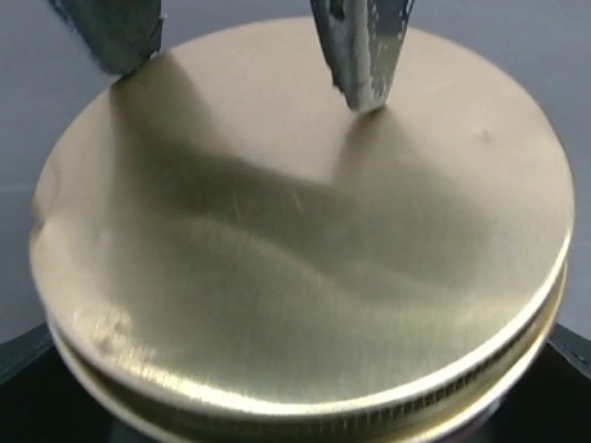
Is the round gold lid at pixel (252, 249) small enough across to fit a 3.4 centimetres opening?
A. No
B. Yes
A. No
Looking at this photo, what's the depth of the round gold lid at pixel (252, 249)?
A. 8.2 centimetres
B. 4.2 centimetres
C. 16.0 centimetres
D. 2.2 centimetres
A. 8.2 centimetres
